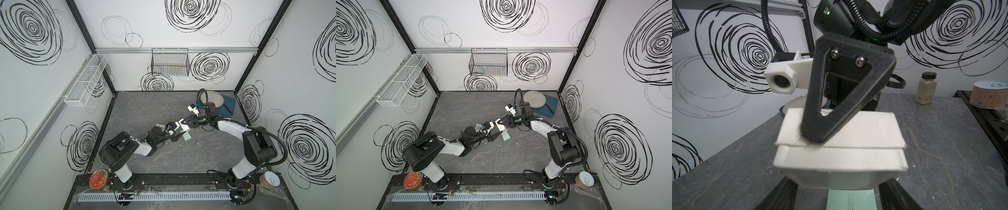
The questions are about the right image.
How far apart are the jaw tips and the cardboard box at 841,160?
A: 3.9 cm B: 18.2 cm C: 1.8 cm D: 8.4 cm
A
